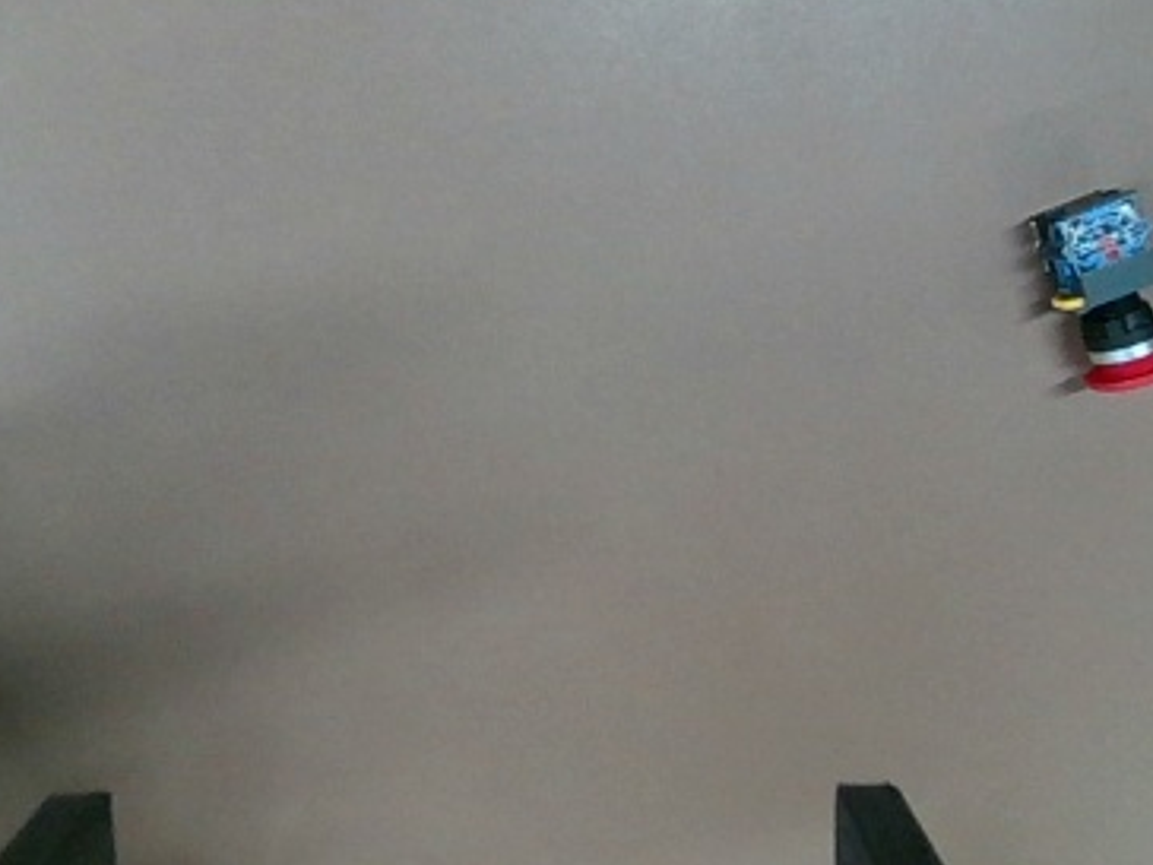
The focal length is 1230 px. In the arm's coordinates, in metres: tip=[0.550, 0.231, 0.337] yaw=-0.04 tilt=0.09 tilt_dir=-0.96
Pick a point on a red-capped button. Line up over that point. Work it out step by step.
Red-capped button: pixel (1110, 308)
Where the gripper would land: (476, 361)
Offset right in the image ~ 0.255 m
Offset up in the image ~ 0.019 m
Image right, in the arm's axes = (cos(yaw), sin(yaw)) = (cos(-0.04), sin(-0.04)) = (0.999, -0.040)
Image up, in the arm's axes = (-sin(yaw), cos(yaw)) = (0.040, 0.999)
Move = offset right * image right + offset up * image up = 0.255 * (0.999, -0.040) + 0.019 * (0.040, 0.999) = (0.256, 0.009) m
Goal = tip + move = (0.550, 0.231) + (0.256, 0.009) = (0.806, 0.240) m
Distance to move = sqrt(0.256**2 + 0.009**2) = 0.256 m
Lined up to begin with (within 0.02 m)? 0.256 >= 0.02, so no
